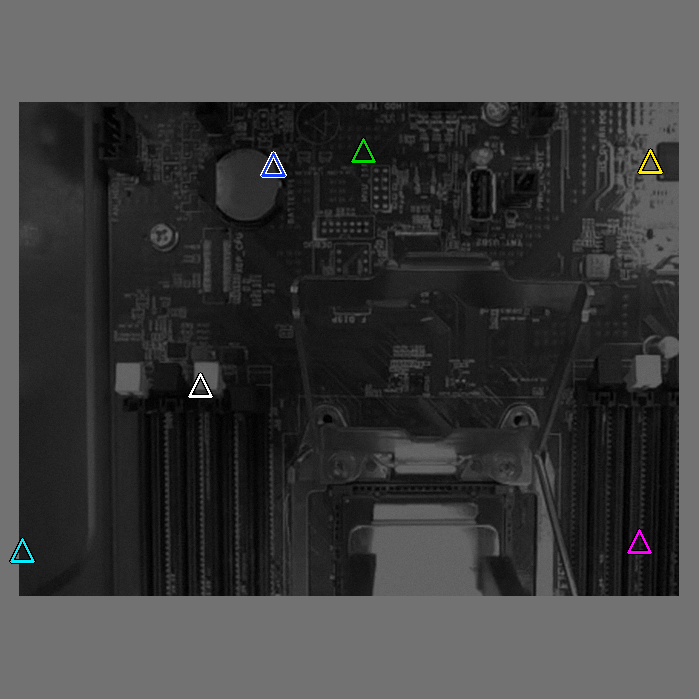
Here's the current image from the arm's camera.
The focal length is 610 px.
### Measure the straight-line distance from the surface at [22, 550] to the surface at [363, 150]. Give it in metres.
0.135

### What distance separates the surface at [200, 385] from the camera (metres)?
0.158

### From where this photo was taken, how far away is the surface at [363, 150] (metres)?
0.176

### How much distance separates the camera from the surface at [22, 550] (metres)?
0.141

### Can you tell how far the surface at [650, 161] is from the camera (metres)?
0.171

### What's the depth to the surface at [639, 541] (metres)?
0.165

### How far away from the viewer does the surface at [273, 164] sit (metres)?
0.173

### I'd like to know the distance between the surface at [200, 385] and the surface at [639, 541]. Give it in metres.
0.130

